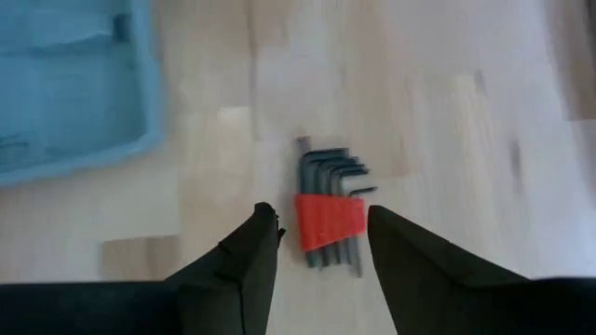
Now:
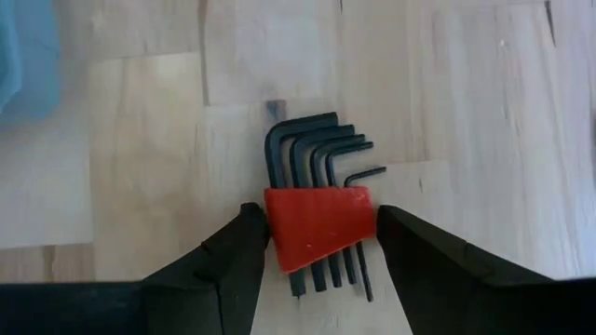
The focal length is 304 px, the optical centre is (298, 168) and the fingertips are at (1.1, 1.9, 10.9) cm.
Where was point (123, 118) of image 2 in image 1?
[201, 151]
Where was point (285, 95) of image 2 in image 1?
[310, 133]
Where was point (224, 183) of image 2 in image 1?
[269, 193]
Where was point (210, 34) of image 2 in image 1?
[258, 95]
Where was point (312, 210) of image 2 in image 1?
[324, 210]
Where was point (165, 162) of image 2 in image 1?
[229, 179]
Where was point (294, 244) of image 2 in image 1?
[312, 232]
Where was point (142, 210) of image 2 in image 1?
[212, 212]
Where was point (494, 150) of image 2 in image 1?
[447, 169]
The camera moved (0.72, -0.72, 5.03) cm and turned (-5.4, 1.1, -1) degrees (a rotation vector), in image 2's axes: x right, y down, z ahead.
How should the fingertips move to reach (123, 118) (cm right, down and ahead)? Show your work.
In image 1: (201, 151)
Lens distortion: small
With the camera's turn undone = (201, 151) rotated by (5.4, -1.1, 1) degrees = (194, 120)
Shift in x = 194 − 123 = 71 px
Pixels from centre = 194 − 298 = -104 px
Depth = (focal length × move right − pixels from centre × move ahead) ÷ shift = (304 × 0.72 − (-104) × 5.03) ÷ 71 = (218.88 − (-523.12)) ÷ 71 = 742 ÷ 71 = 10.5 cm
Right of the camera = (x − centre x) × depth ÷ focal length = (123 − 298) × 10.5 ÷ 304 = -6.0 cm
Down from the camera = (y − centre y) × depth ÷ focal length = (118 − 168) × 10.5 ÷ 304 = -1.7 cm
From the fingertips = (right, down, depth) − fingertips = (-6.0, -1.7, 10.5) − (1.1, 1.9, 10.9) = (-7.1, -3.6, -0.4) cm
Between the fingers? no
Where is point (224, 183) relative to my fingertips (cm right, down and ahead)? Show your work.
In image 1: (269, 193)
Lens distortion: small
With the camera's turn undone = (269, 193) rotated by (5.4, -1.1, 1) degrees = (263, 164)
Shift in x = 263 − 224 = 39 px
Pixels from centre = 263 − 298 = -35 px
Depth = (focal length × move right − pixels from centre × move ahead) ÷ shift = (304 × 0.72 − (-35) × 5.03) ÷ 39 = (218.88 − (-176.05)) ÷ 39 = 394.93 ÷ 39 = 10.1 cm
Right of the camera = (x − centre x) × depth ÷ focal length = (224 − 298) × 10.1 ÷ 304 = -2.5 cm
Down from the camera = (y − centre y) × depth ÷ focal length = (183 − 168) × 10.1 ÷ 304 = 0.5 cm
From the fingertips = (right, down, depth) − fingertips = (-2.5, 0.5, 10.1) − (1.1, 1.9, 10.9) = (-3.6, -1.4, -0.8) cm
Between the fingers? maybe
